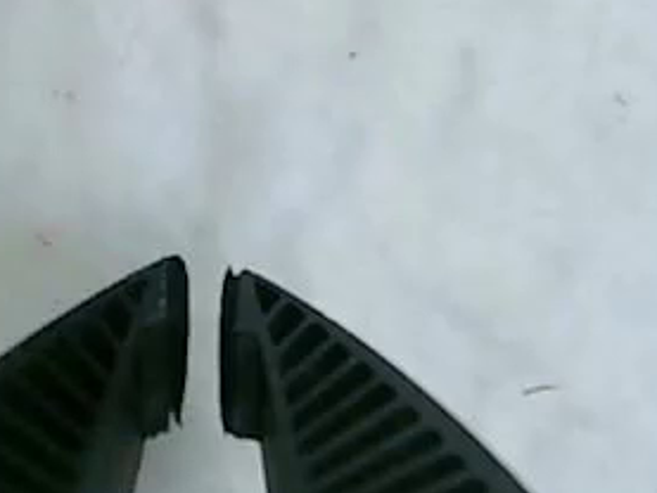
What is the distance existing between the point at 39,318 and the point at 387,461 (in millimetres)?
64

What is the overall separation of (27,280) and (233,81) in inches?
1.59

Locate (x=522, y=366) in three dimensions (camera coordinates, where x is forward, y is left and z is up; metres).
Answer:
(0.156, -0.028, -0.017)

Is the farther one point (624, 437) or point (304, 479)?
point (624, 437)

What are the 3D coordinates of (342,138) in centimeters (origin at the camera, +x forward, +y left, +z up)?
(15.3, -0.2, 1.6)

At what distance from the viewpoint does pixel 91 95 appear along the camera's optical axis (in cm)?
14.8

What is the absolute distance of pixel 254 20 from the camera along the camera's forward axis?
152mm

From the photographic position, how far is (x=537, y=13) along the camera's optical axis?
0.517ft

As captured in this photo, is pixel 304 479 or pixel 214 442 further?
pixel 214 442

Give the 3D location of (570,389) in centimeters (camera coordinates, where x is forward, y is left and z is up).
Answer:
(15.7, -3.4, -2.0)

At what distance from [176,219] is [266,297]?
0.99 inches

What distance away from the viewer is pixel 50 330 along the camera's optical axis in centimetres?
12.0

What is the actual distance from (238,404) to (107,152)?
0.045m

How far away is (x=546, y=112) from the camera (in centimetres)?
15.8

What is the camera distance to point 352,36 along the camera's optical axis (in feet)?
0.504

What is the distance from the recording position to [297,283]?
0.499ft

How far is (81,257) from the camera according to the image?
14.8cm

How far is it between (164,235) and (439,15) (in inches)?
2.02

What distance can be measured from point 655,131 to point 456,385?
0.155 feet

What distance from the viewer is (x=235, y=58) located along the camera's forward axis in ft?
0.496
